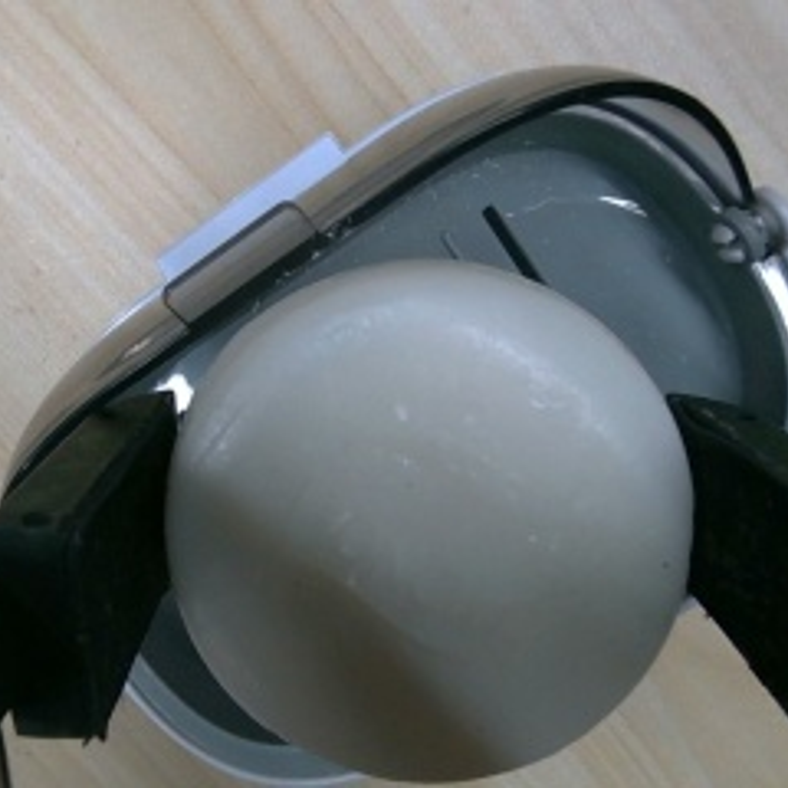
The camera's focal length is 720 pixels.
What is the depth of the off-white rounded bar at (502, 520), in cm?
8.4
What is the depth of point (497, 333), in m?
0.078
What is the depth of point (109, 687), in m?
0.073
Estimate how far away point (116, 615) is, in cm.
7.4
